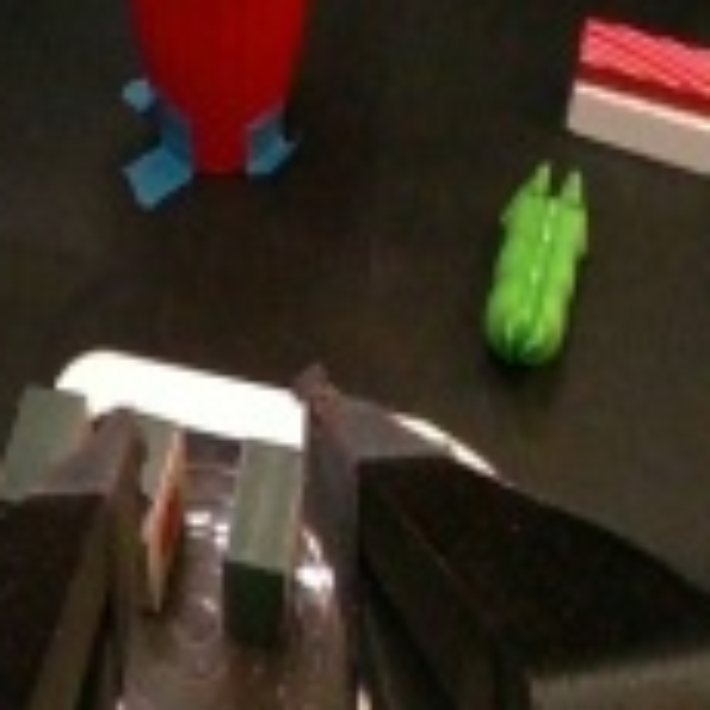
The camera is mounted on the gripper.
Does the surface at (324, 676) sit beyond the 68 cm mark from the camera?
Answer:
No
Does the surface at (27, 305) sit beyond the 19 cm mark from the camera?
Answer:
Yes
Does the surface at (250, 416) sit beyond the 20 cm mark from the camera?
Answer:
Yes
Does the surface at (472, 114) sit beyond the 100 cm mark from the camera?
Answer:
No
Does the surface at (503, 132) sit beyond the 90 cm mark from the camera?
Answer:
No
